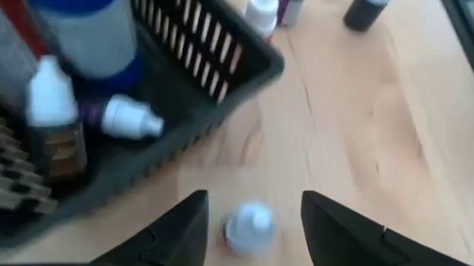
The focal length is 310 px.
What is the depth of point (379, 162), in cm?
16.9
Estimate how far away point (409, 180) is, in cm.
16.7
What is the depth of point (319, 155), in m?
0.165
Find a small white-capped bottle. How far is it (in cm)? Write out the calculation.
Pixel: (247, 230)
Opposite edges: (250, 202), (250, 253)
Span in pixels = 253 - 202 = 51 px
Actual span: about 2.2 cm
Depth = focal length * actual span / span in pixels = 310 * 2.2 / 51 = 13.4 cm
